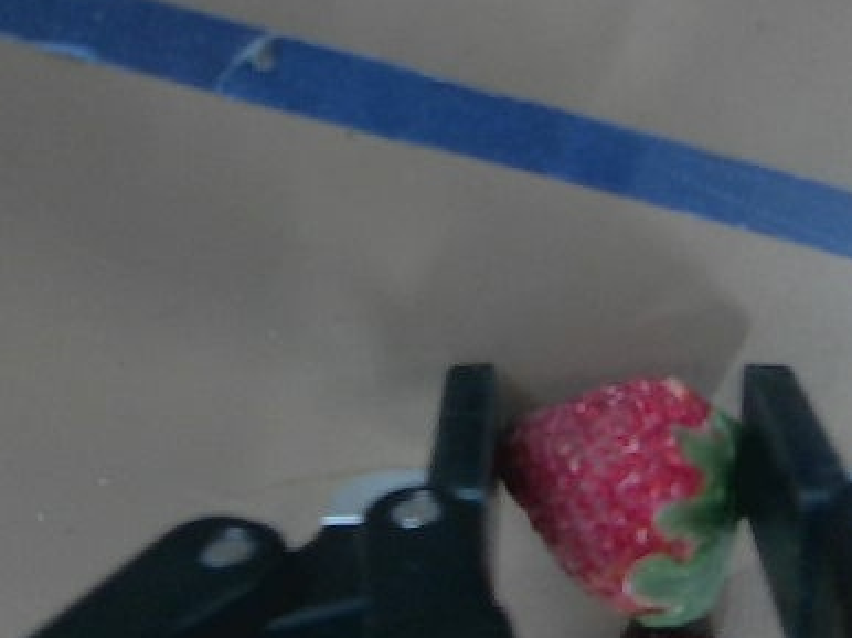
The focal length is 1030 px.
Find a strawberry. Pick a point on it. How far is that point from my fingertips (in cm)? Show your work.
Where the fingertips would meet: at (621, 433), depth: about 15.9 cm
Strawberry: at (621, 471), depth: about 13.4 cm
Forward = object depth - fingertip depth = 13.4 - 15.9 = -2.5 cm
Right of the fingertips: about -0.2 cm
Down from the fingertips: about -0.1 cm
Distance = sqrt(forward^2 + right^2 + down^2) = sqrt((-2.5)^2 + (-0.2)^2 + (-0.1)^2) = 2.5 cm
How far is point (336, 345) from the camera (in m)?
0.146
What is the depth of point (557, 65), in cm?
13.0
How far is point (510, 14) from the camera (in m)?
0.126
